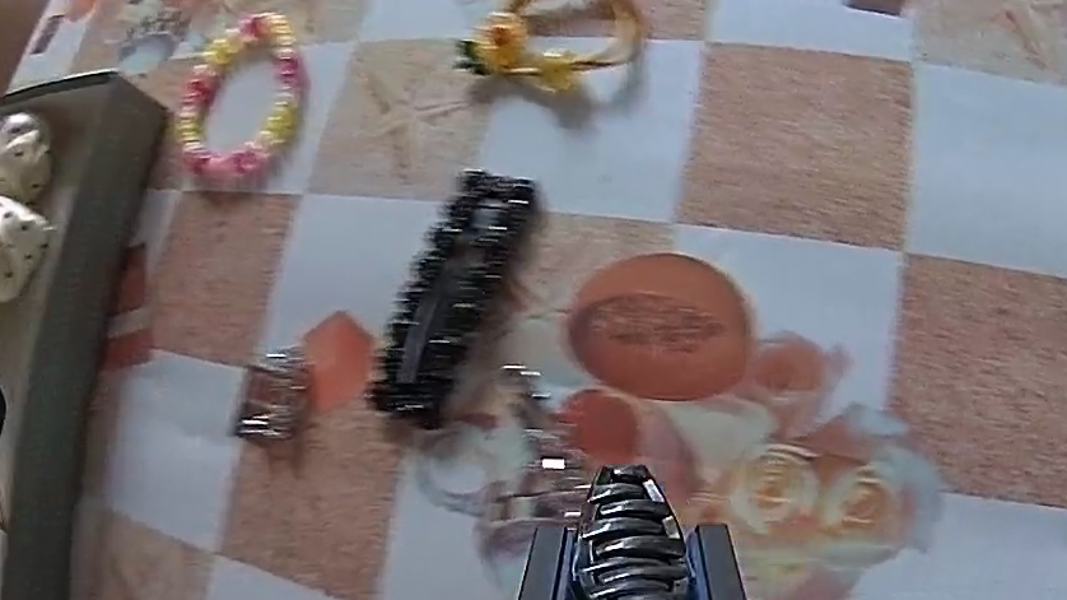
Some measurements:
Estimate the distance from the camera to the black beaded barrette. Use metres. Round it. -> The black beaded barrette appears at a camera distance of 0.23 m.
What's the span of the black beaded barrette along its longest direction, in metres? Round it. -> The true length of the black beaded barrette, not its pixel size, is 0.08 m.
